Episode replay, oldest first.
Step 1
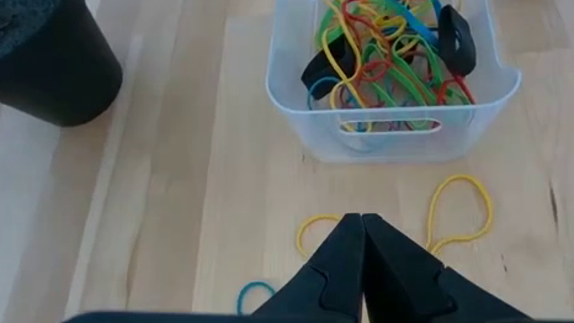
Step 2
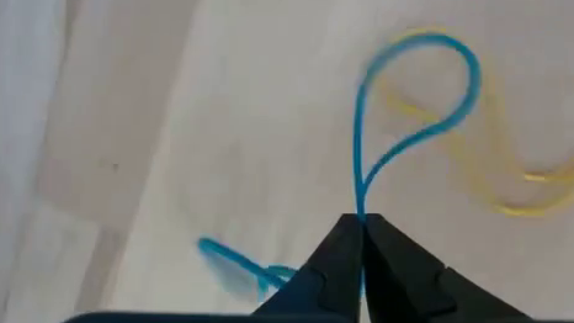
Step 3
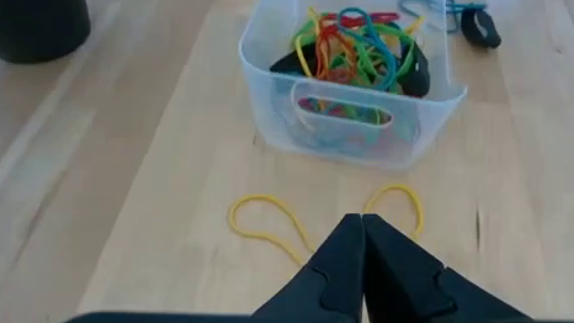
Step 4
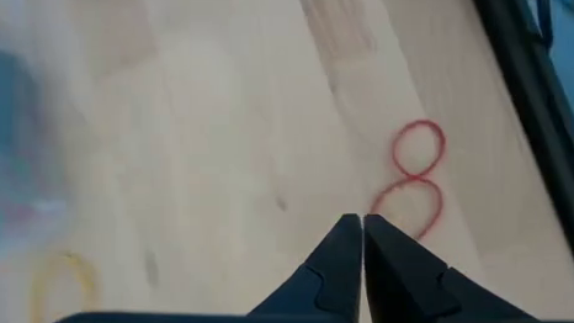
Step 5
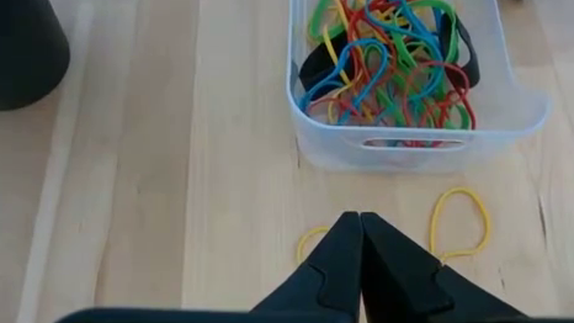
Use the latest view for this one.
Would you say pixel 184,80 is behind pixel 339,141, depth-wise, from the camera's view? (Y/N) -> Y
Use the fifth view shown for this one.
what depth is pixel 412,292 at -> around 6.3 cm
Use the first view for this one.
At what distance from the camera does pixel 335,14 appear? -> around 32.8 cm
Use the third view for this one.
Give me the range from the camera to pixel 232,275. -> around 24.3 cm
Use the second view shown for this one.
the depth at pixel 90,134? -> around 17.2 cm
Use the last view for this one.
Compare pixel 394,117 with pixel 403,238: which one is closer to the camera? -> pixel 403,238
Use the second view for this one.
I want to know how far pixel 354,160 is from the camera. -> around 15.5 cm
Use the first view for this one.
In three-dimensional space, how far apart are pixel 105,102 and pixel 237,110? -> around 12.1 cm
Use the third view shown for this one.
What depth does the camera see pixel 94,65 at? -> around 34.3 cm
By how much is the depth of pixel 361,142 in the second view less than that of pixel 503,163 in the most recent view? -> 12.0 cm
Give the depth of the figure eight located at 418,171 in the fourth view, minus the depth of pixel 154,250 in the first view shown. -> -6.8 cm
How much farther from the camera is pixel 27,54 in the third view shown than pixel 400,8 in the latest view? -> 5.4 cm
